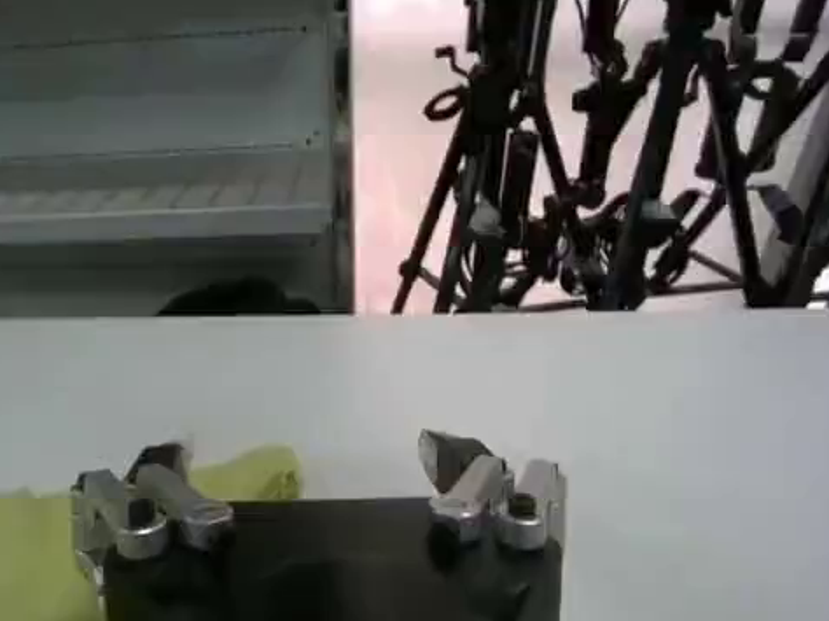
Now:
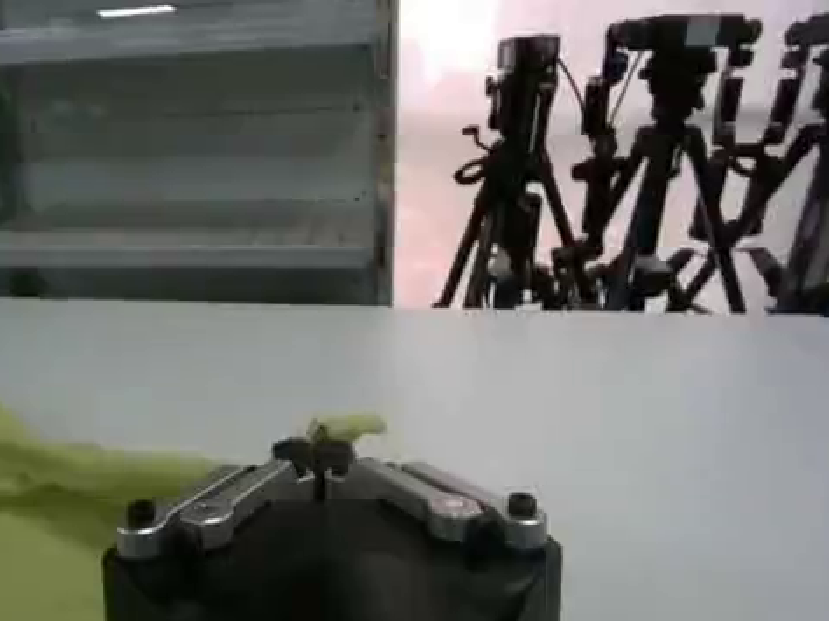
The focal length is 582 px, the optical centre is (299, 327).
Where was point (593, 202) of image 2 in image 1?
[596, 137]
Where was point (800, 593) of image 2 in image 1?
out of view
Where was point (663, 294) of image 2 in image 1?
[666, 243]
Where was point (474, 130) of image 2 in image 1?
[450, 51]
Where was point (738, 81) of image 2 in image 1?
out of view
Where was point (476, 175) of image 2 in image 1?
[450, 109]
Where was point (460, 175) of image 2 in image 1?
[432, 109]
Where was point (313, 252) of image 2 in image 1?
[258, 215]
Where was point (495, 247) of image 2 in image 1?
[478, 196]
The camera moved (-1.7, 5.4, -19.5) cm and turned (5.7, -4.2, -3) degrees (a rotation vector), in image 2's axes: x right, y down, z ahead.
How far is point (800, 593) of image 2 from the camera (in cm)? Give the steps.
Match in image 1: out of view, so can't triangulate
Estimated depth ~ 24.6 cm
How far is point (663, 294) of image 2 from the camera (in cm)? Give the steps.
Match in image 1: (666, 243)
Lens distortion: small
With the camera's turn undone = (666, 243) rotated by (-5.7, 4.2, 3) degrees = (728, 320)
Parallax in x = 728 - 663 = 65 px
Pixels from centre = 728 - 299 = 429 px
Depth = (focal length * move right - pixels from centre * move ahead) / parallax = (582 * (-1.7) - 429 * (-19.5)) / 65 = (-989.4 - (-8365.5)) / 65 = 7376.1 / 65 = 113.5 cm
